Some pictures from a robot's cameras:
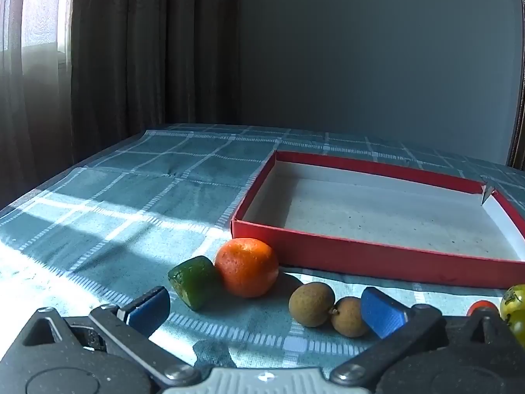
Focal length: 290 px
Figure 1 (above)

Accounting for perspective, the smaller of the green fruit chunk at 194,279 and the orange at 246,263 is the green fruit chunk.
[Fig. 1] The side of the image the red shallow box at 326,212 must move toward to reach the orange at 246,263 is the left.
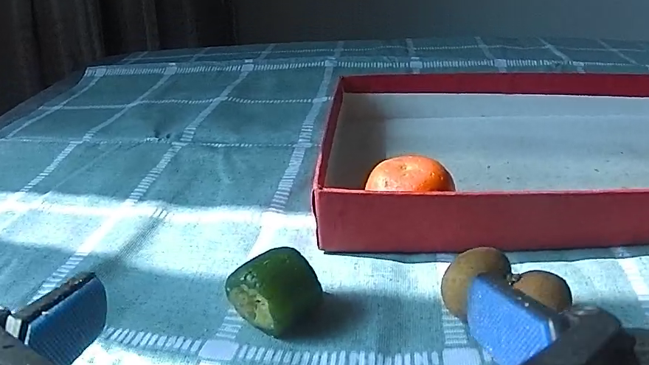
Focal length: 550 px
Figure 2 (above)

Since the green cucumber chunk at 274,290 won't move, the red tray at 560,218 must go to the left in the image to meet it.
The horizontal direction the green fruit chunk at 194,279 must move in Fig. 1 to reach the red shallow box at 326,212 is right.
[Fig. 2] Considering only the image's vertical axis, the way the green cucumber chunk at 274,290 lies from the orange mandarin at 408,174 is down.
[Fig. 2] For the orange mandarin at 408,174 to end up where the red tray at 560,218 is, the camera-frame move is 2.7 in right, 0.8 in down and 1.0 in back.
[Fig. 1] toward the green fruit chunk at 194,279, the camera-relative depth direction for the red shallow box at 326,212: closer
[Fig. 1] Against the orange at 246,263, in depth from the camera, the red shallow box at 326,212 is farther.
